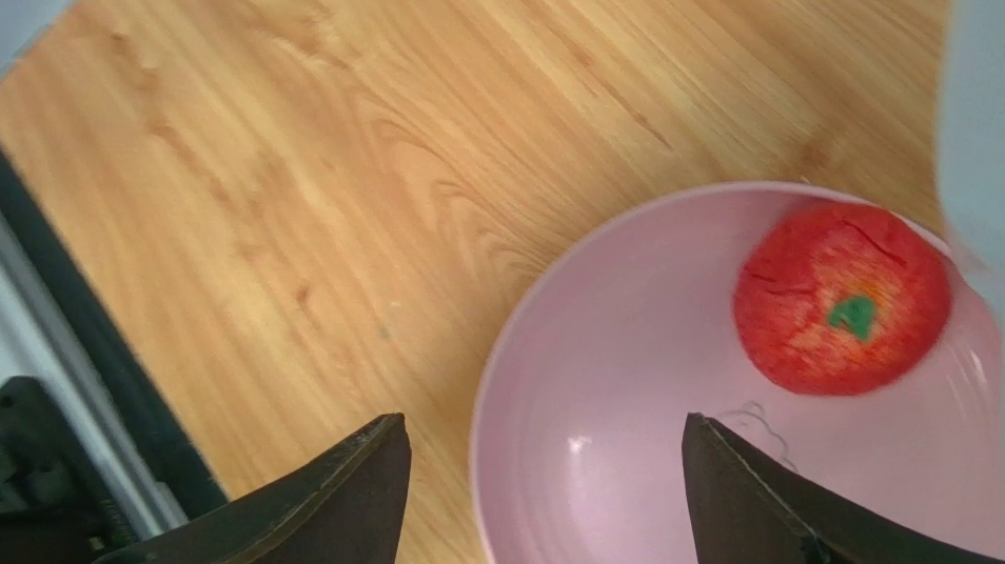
Input: Could you tell me the width of the red round fruit? Reply in plain English.
Output: Something like 5.7cm.
Input: depth check: the red round fruit vs the pink plate, which is farther
Reply in plain English.
Output: Probably the pink plate.
Input: Can you measure the red round fruit at pixel (842, 300) to the pink plate at pixel (617, 358)? Reply in plain English.
Output: It's about 9.6cm.
